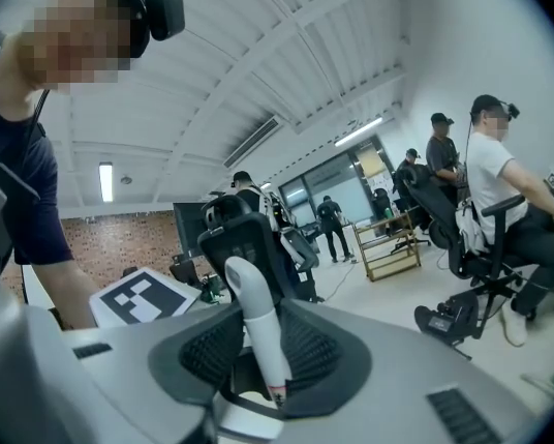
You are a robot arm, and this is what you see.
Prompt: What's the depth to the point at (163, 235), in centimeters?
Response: 325.5 centimeters.

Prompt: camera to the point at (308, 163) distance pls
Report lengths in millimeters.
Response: 4424 millimeters.

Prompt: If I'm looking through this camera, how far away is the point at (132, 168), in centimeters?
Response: 210.1 centimeters.

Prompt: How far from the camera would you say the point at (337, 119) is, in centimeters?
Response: 309.8 centimeters.

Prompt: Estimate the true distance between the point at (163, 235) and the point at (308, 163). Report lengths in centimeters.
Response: 440.0 centimeters.

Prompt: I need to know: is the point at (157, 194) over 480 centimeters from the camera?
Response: No.

